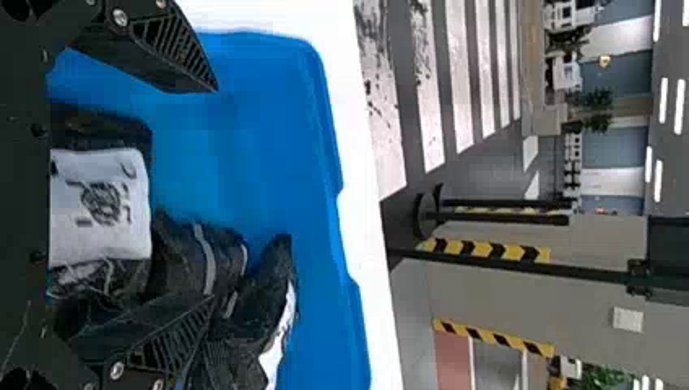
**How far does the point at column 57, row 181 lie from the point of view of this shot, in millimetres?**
161

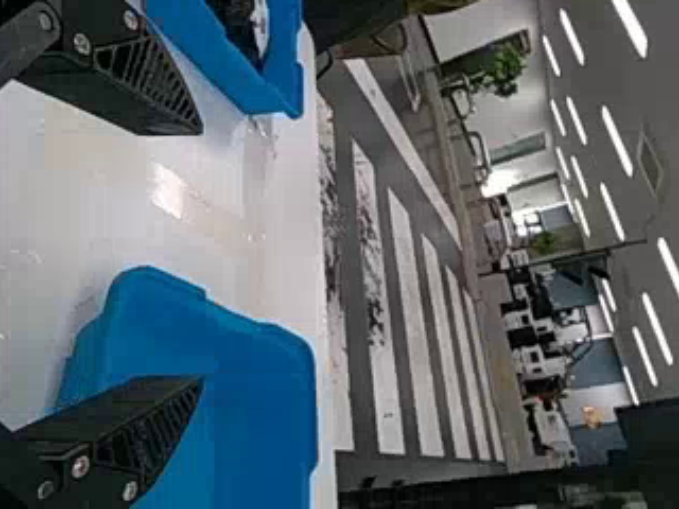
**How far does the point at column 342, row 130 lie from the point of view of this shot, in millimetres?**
3393

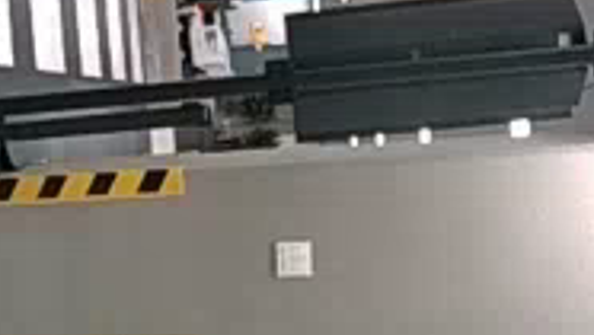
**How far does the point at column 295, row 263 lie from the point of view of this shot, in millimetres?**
2534

